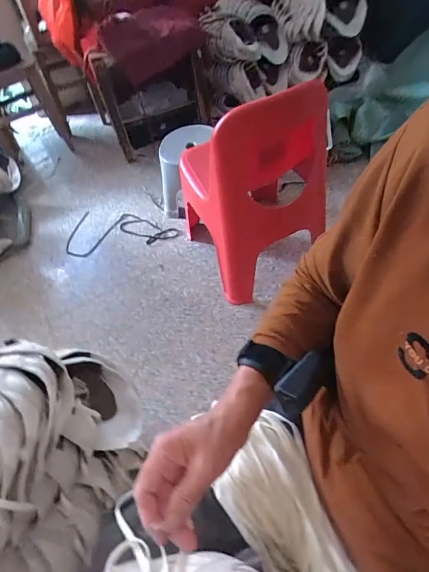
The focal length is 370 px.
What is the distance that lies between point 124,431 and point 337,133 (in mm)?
1345

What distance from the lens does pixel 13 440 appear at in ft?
1.59

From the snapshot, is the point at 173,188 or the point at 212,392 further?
the point at 173,188

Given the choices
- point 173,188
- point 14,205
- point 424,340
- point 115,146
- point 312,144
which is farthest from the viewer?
point 115,146

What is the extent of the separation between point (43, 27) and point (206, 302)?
1389mm

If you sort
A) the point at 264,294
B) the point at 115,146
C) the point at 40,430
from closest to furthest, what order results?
the point at 40,430 < the point at 264,294 < the point at 115,146

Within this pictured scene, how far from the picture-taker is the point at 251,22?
1541mm

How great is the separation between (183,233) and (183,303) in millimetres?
306

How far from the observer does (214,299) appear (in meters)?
1.16

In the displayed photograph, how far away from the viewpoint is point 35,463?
21.00 inches

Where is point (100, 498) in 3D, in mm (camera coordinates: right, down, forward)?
(-197, 365, 635)

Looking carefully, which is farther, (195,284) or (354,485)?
(195,284)

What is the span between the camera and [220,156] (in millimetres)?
840

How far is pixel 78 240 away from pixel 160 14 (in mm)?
937

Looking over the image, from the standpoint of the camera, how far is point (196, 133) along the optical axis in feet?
4.28

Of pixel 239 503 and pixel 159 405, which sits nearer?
pixel 239 503

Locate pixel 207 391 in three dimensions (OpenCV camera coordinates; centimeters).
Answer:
(-1.8, 28.1, 98.2)

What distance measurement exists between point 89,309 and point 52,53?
3.716 feet

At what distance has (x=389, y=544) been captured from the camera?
360 millimetres

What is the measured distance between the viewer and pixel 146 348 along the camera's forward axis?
1.09 meters

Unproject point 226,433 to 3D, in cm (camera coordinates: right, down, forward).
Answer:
(1.1, 14.0, 34.9)

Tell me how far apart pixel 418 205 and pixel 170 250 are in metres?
1.10

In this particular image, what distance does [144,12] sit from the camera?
1449mm
